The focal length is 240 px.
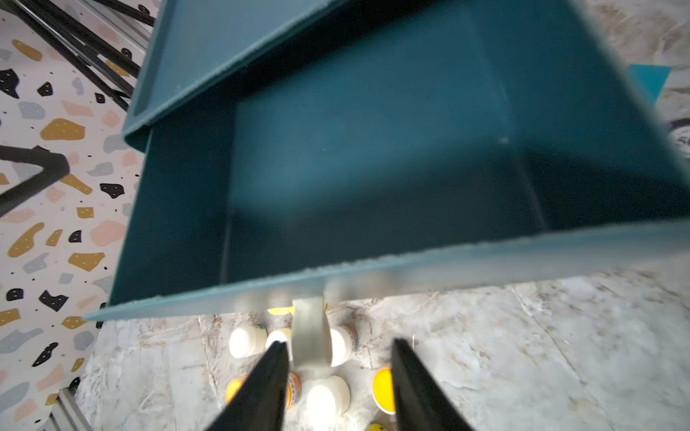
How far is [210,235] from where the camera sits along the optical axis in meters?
0.156

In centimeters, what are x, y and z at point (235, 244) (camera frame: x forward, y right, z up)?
(16.2, -7.0, -1.9)

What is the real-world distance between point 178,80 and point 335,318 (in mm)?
253

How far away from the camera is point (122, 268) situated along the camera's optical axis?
0.378ft

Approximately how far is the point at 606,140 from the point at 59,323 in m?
0.819

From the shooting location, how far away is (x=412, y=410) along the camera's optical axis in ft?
0.228

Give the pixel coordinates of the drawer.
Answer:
[485,254]

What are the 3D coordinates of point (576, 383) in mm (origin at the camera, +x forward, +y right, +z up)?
(183, 180, -120)

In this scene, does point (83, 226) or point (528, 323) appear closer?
point (528, 323)

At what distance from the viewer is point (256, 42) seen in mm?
94

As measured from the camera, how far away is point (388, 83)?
13.3cm

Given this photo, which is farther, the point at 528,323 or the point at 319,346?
the point at 528,323

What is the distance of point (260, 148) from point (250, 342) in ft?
0.777

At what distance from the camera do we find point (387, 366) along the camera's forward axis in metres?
0.245

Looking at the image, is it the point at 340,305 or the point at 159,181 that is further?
the point at 340,305

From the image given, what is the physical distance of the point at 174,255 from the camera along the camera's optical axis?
0.448 feet

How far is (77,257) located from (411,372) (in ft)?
2.397

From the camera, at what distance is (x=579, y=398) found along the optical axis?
180 mm
